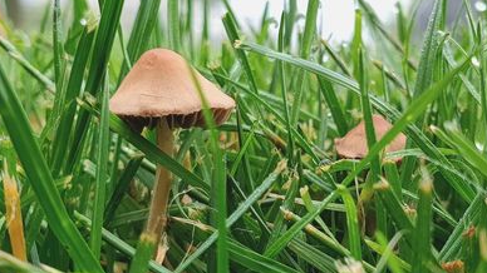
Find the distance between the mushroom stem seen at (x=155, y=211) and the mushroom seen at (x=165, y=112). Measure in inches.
0.8 inches
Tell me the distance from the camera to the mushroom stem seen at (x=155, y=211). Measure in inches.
8.2 inches
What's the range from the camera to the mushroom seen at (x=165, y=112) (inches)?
7.9 inches
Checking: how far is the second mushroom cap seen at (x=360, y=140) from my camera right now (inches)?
9.6 inches
